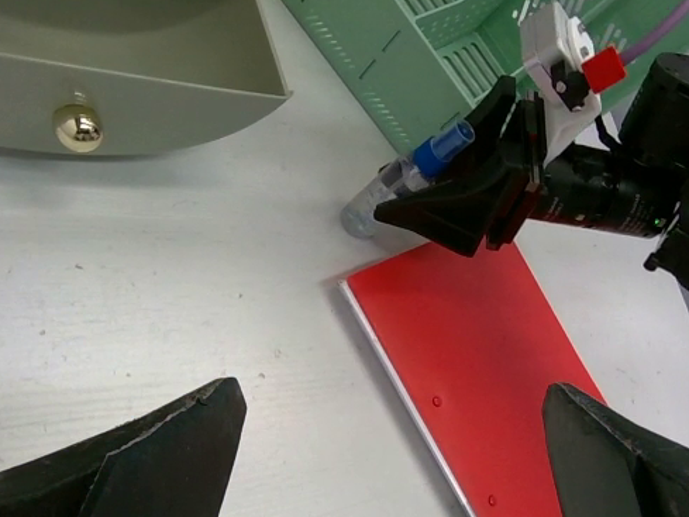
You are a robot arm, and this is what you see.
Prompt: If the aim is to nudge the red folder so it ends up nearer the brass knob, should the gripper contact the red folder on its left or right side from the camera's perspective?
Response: Right

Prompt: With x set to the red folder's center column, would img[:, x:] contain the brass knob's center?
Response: No

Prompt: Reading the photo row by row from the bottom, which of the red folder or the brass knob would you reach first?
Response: The red folder

